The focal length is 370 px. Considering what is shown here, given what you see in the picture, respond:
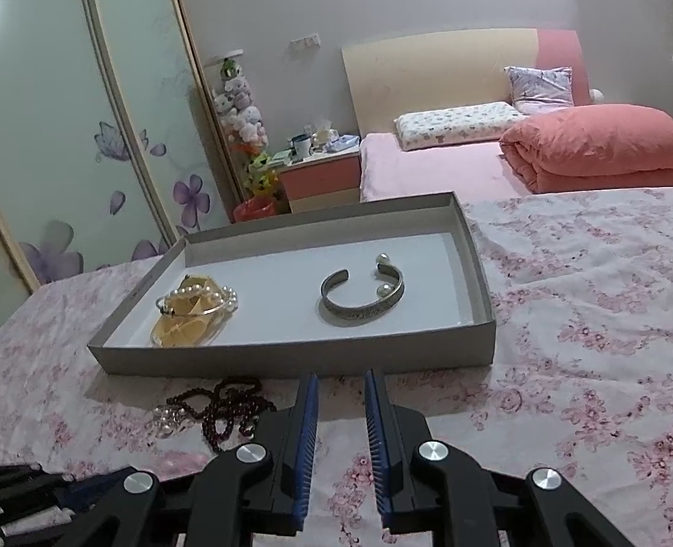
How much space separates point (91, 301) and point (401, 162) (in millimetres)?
1394

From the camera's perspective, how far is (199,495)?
6.0 cm

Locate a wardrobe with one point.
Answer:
(12, 108)

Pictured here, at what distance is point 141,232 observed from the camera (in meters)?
1.472

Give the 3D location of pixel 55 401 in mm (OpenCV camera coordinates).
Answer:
(-277, 122, 271)

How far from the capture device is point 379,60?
6.133 feet

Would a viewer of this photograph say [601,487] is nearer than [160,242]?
Yes

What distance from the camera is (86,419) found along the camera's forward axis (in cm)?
24.4

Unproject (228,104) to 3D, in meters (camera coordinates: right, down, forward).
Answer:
(-0.625, -0.985, 1.939)

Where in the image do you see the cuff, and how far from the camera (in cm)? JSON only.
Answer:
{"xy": [364, 292], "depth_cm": 30.9}

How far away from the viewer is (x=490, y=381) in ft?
0.656

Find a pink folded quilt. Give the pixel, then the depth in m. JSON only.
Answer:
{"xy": [604, 147], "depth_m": 0.866}

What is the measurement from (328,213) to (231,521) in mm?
364

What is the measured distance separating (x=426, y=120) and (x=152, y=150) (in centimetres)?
136.4

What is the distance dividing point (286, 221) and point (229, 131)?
1.897 metres

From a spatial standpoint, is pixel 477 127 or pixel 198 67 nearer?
pixel 477 127

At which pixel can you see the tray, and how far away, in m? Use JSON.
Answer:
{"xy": [295, 358], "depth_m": 0.228}

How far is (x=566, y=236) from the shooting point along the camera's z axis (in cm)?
30.8

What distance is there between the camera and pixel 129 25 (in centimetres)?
132.3

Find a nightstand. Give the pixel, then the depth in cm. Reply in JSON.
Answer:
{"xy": [322, 177], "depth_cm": 197.7}

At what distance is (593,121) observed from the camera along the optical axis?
0.928 m

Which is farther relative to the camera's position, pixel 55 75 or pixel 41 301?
pixel 55 75
